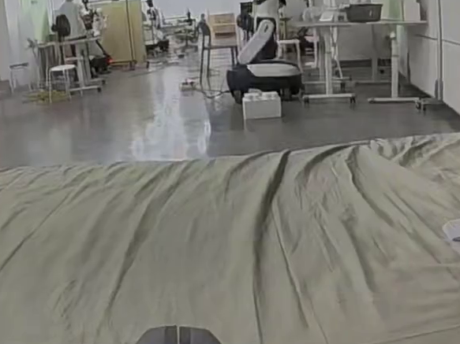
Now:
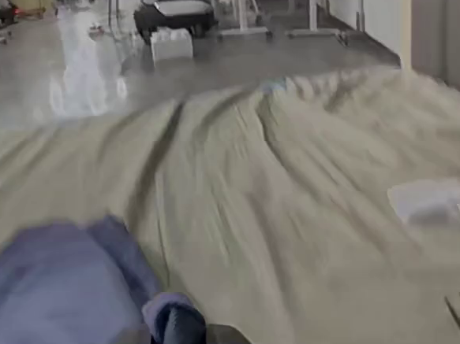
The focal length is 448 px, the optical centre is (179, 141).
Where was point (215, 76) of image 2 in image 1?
[300, 136]
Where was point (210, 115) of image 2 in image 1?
[309, 164]
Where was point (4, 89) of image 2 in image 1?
[96, 134]
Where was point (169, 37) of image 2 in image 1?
[259, 98]
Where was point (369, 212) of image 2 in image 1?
[427, 234]
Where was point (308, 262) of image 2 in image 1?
[383, 262]
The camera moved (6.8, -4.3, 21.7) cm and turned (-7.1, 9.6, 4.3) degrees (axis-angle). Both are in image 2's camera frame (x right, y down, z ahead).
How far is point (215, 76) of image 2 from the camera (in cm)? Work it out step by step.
In image 1: (300, 136)
Lens distortion: small
Corrected for the turn = (300, 136) rotated by (7.1, -9.6, -4.3) degrees = (220, 75)
Parallax in x = 220 − 215 = 5 px, too small to triangulate
Depth ≈ 282.3 cm
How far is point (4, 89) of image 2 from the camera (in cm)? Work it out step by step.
In image 1: (96, 134)
Lens distortion: too large to triangulate
Depth ≈ 332.2 cm
